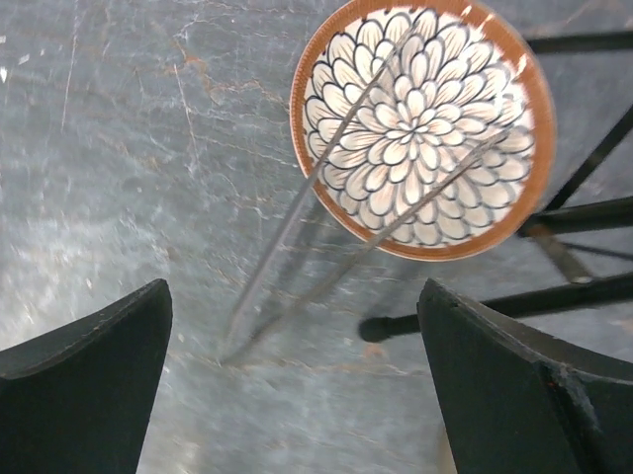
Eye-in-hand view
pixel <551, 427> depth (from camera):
0.073 metres.
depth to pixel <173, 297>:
0.301 metres.
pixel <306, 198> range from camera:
0.327 metres.
